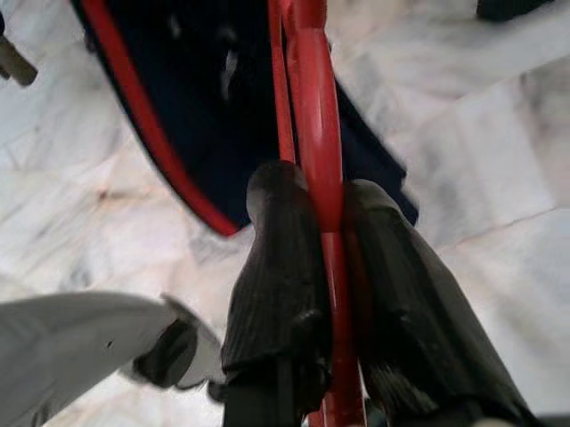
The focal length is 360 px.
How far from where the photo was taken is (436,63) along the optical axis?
2.809 ft

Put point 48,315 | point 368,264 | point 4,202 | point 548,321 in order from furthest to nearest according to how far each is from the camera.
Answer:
point 4,202 → point 548,321 → point 48,315 → point 368,264

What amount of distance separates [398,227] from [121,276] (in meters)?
0.940

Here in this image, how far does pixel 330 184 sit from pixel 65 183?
3.878 ft

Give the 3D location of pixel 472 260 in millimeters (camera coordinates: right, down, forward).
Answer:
(363, 98, 692)

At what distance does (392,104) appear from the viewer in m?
0.851

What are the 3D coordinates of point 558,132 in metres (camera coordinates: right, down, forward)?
(0.570, -0.162, 0.744)

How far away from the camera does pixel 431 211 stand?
74.6cm

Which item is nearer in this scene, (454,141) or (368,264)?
(368,264)

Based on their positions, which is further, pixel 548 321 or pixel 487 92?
pixel 487 92

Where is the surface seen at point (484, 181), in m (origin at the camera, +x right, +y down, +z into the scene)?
(0.413, -0.059, 0.741)

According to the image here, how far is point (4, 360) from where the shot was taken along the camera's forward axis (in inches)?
8.77

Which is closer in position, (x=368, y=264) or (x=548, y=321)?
(x=368, y=264)

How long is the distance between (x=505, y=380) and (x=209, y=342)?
45.8cm

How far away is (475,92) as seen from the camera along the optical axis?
813 mm

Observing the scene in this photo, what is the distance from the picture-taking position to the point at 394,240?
66mm

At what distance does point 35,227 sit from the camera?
1029mm

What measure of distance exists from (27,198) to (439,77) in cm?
120.7

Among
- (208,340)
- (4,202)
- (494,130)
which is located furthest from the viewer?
(4,202)

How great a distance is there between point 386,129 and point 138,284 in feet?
2.300

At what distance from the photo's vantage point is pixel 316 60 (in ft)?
0.285

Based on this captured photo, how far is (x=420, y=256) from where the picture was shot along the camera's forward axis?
64mm

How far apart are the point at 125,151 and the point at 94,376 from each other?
0.859m
